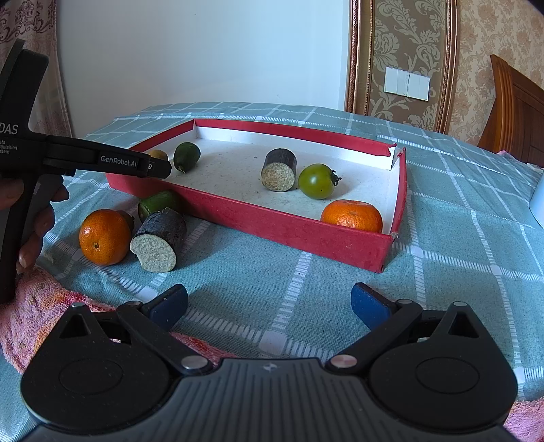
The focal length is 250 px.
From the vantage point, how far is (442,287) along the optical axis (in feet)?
0.504

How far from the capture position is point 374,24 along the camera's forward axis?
0.559 meters

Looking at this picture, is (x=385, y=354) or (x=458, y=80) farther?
(x=458, y=80)

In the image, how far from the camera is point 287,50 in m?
0.723

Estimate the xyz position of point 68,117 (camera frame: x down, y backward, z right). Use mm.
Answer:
(-525, -844, -964)

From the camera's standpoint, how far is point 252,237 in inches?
7.94

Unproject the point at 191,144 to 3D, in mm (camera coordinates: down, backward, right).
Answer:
(-100, -288, -95)

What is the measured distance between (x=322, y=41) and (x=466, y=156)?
617 mm

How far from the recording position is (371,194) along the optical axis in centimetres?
24.9

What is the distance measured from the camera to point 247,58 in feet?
2.454

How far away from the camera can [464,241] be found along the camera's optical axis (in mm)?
194

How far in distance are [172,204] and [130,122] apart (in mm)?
530

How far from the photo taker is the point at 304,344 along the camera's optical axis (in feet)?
0.420

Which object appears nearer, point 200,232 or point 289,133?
point 200,232

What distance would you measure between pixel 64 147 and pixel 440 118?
1.026 meters

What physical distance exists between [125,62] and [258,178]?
958 mm

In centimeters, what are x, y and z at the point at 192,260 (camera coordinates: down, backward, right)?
(2.5, -18.1, -5.7)

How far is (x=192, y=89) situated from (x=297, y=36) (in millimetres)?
432

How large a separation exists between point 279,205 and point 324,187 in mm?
45

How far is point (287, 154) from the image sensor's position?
0.249 m

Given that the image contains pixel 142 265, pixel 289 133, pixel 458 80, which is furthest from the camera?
pixel 458 80

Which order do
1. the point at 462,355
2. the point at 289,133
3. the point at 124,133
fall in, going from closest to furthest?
the point at 462,355
the point at 289,133
the point at 124,133

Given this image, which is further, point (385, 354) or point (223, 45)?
point (223, 45)
